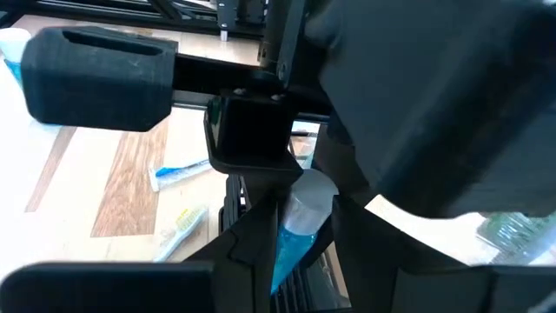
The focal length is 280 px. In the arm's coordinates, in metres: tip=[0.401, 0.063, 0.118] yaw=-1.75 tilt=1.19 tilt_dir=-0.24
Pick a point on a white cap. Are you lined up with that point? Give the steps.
White cap: at (311, 196)
Spot straight below the gripper: (305, 205)
Gap right in the image ~ 0.003 m
Gap up in the image ~ 0.006 m
Image right, in the arm's axes = (cos(yaw), sin(yaw)) = (cos(-1.75), sin(-1.75)) = (-0.178, -0.984)
Image up, in the arm's axes = (-sin(yaw), cos(yaw)) = (0.984, -0.178)
Move = gap right * image right + gap up * image up = 0.003 * (-0.178, -0.984) + 0.006 * (0.984, -0.178) = (0.005, -0.004) m
Target = tip + move = (0.401, 0.063) + (0.005, -0.004) = (0.406, 0.059) m
Length of the move = sqrt(0.005**2 + (-0.004)**2) = 0.006 m
Lined up (within 0.02 m)? 0.006 < 0.02, so yes
